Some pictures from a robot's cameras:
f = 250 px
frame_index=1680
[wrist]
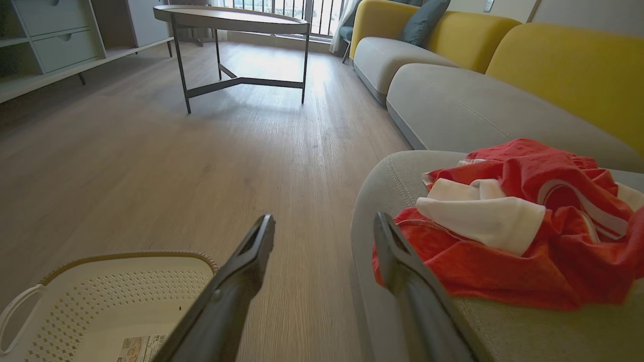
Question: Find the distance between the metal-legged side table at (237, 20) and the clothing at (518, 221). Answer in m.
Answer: 1.25 metres or so.

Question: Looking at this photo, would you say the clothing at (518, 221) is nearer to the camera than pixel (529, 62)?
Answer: Yes

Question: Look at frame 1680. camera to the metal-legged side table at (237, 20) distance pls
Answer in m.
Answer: About 1.08 metres.

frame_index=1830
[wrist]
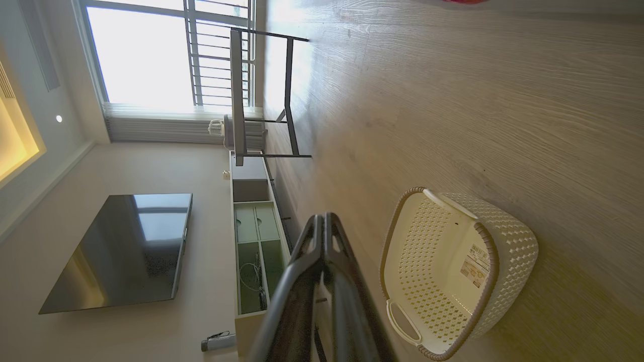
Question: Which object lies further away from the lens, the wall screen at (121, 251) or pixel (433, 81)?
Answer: The wall screen at (121, 251) is deeper.

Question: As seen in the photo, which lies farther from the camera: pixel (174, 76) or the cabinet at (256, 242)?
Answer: Probably pixel (174, 76).

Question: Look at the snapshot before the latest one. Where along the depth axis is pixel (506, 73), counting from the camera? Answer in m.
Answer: Approximately 1.39 metres.

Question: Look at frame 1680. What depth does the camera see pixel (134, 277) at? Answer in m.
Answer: Looks like 0.49 metres.

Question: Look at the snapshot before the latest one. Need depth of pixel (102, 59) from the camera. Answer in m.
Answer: About 1.35 metres.

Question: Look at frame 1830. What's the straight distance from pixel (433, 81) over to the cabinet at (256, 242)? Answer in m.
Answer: They're about 1.39 metres apart.

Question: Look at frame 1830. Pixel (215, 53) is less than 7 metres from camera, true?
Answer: Yes

